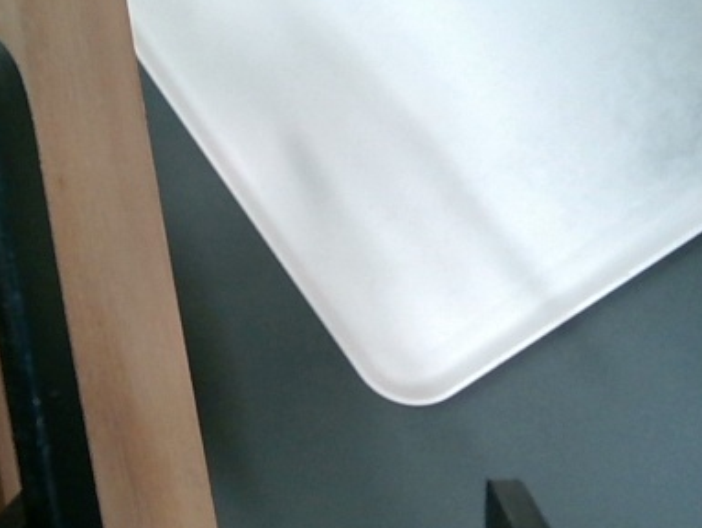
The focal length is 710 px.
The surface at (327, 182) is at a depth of 38.1 centimeters.
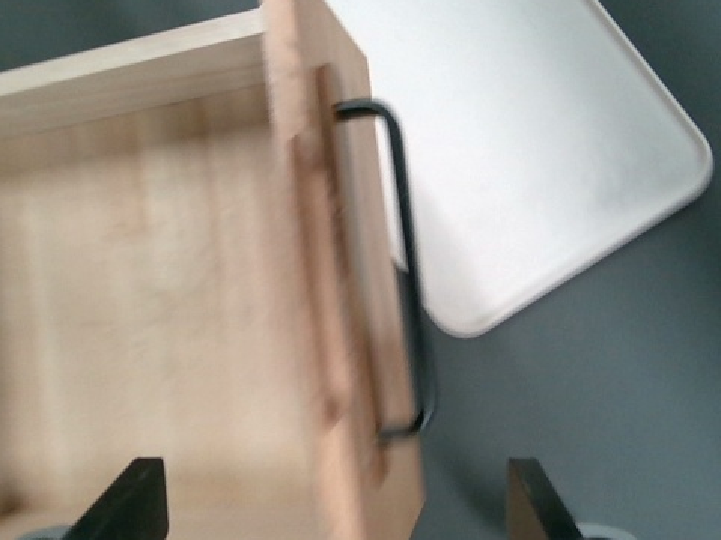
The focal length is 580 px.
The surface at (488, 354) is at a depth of 53.9 centimeters.
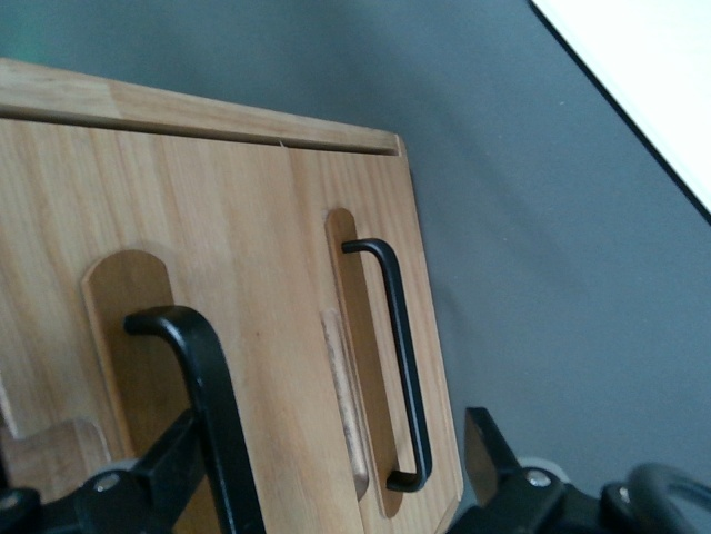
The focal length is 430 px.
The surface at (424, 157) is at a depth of 36.6 centimeters.
